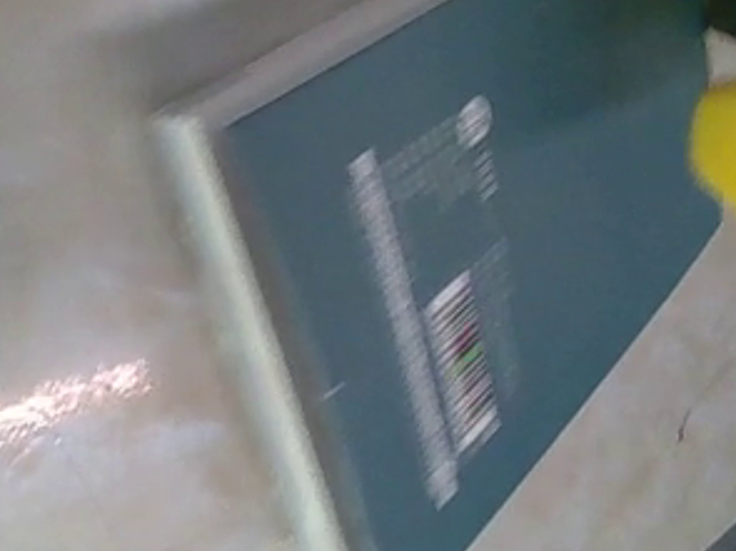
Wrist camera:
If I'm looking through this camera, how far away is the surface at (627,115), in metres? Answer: 0.203 metres from the camera.
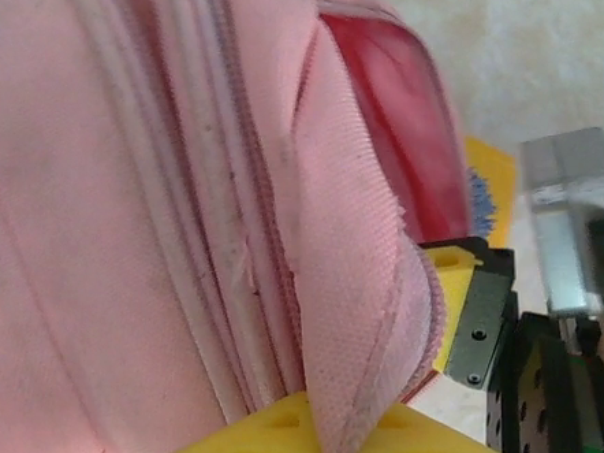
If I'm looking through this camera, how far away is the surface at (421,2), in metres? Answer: 0.455 metres from the camera.
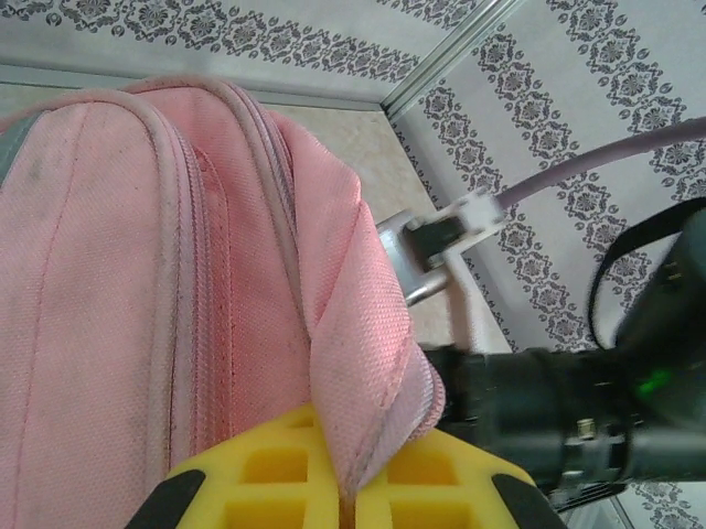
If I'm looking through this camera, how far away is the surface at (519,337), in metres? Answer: 0.823 metres from the camera.
